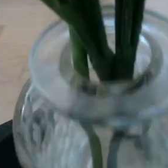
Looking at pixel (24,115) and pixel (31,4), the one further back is pixel (31,4).
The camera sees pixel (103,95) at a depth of 0.080 metres.
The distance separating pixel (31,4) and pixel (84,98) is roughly 0.249 metres.
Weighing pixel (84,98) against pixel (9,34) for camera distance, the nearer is pixel (84,98).
